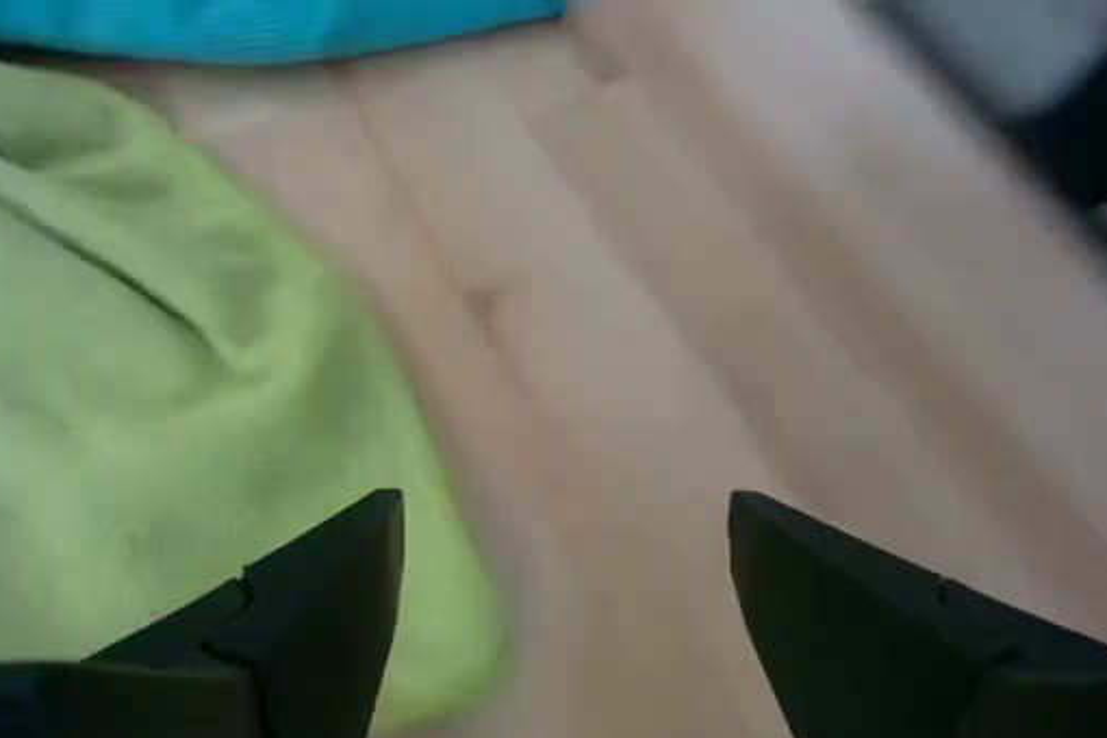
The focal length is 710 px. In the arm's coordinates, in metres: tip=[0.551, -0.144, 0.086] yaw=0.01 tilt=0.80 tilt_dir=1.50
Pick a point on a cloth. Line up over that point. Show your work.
Cloth: pixel (109, 400)
Where the gripper would land: (525, 592)
Offset right in the image ~ -0.099 m
Offset up in the image ~ 0.039 m
Image right, in the arm's axes = (cos(yaw), sin(yaw)) = (cos(0.01), sin(0.01)) = (1.000, 0.010)
Image up, in the arm's axes = (-sin(yaw), cos(yaw)) = (-0.010, 1.000)
Move = offset right * image right + offset up * image up = -0.099 * (1.000, 0.010) + 0.039 * (-0.010, 1.000) = (-0.099, 0.038) m
New position = tip + move = (0.551, -0.144) + (-0.099, 0.038) = (0.452, -0.106) m
Distance to move = sqrt((-0.099)**2 + 0.038**2) = 0.106 m
Lined up before the move (within 0.02 m)? 0.106 >= 0.02, so no
